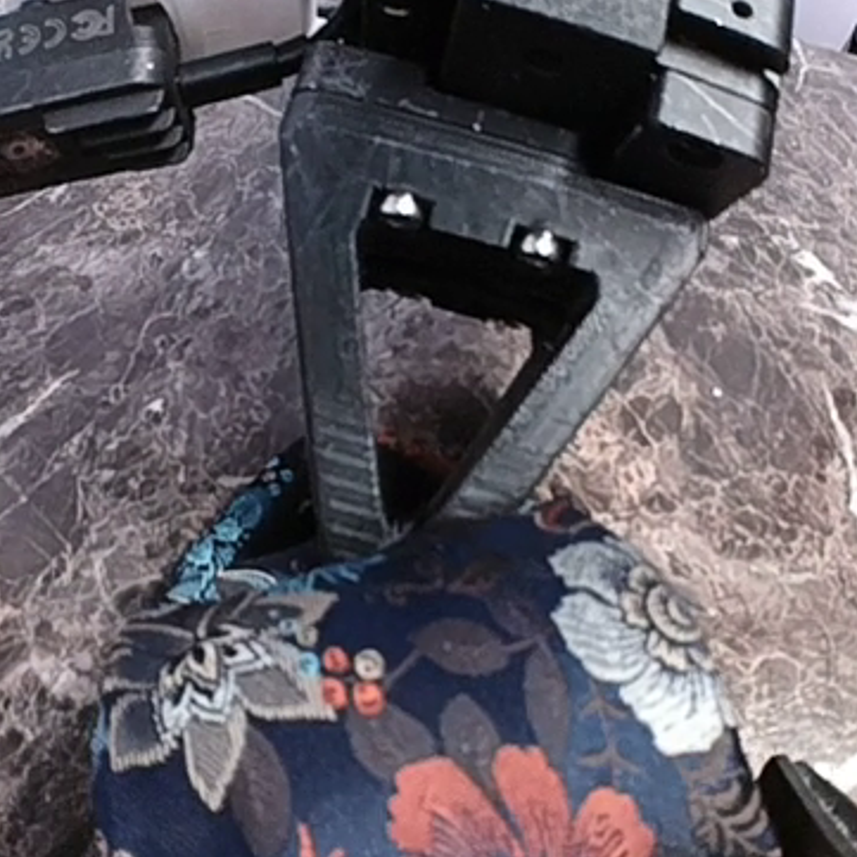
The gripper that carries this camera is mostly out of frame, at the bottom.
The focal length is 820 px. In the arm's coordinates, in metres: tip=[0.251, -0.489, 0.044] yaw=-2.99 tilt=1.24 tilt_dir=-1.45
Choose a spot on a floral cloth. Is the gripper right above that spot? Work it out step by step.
Floral cloth: pixel (449, 744)
Spot straight below the gripper: (472, 822)
Offset right in the image ≈ -0.005 m
Offset up in the image ≈ -0.001 m
Image right, in the arm's axes = (cos(yaw), sin(yaw)) = (cos(-2.99), sin(-2.99)) = (-0.989, -0.151)
Image up, in the arm's axes = (-sin(yaw), cos(yaw)) = (0.151, -0.989)
Move = offset right * image right + offset up * image up = -0.005 * (-0.989, -0.151) + (-0.001) * (0.151, -0.989) = (0.005, 0.002) m
Target = tip + move = (0.251, -0.489) + (0.005, 0.002) = (0.256, -0.487) m
Length of the move = sqrt(0.005^2 + 0.002^2) = 0.005 m
Lined up (within 0.02 m)? 0.005 < 0.02, so yes
